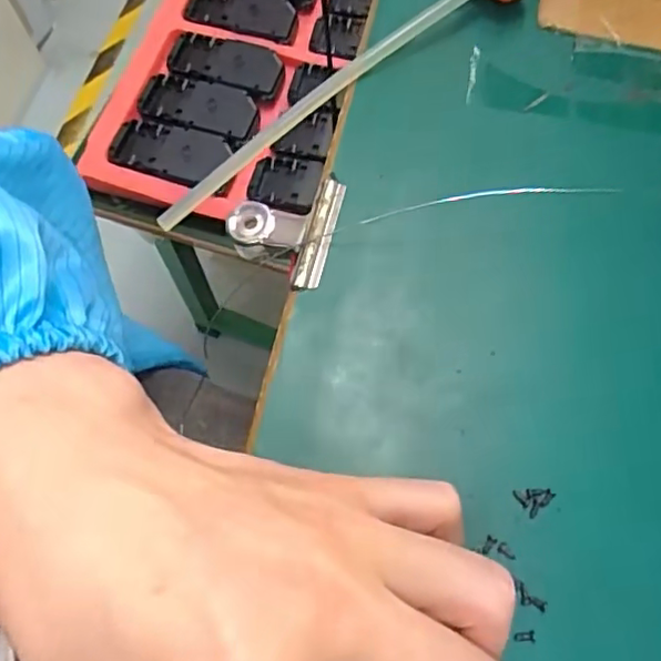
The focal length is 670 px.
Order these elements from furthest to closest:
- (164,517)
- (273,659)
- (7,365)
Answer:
(7,365), (164,517), (273,659)

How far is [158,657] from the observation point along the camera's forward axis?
0.496 feet

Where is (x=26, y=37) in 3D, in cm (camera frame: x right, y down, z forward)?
(-52.1, -50.5, 114.5)

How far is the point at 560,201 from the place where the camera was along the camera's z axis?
251mm

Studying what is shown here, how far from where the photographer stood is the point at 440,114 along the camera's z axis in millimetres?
295

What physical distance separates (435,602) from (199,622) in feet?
0.197

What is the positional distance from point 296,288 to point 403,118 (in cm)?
9.8

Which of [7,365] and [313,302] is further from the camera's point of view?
[313,302]

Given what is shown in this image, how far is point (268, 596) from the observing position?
0.527 feet

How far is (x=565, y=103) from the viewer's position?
0.295 meters

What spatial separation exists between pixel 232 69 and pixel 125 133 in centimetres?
12.4

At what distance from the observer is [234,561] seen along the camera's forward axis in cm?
16.5

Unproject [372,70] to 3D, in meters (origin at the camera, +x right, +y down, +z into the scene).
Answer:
(0.019, -0.120, 0.299)

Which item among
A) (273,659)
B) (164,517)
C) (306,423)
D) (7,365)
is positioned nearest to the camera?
(273,659)

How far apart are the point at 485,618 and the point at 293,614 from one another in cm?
5.1

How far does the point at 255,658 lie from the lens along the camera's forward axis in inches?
5.86

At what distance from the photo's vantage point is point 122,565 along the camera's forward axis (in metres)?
0.164

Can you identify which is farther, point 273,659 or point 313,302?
point 313,302

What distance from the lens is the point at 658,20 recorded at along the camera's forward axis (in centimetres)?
31.0

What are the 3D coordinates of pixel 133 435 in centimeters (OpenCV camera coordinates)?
(-5.4, 2.9, 19.2)

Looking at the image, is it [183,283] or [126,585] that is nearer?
[126,585]
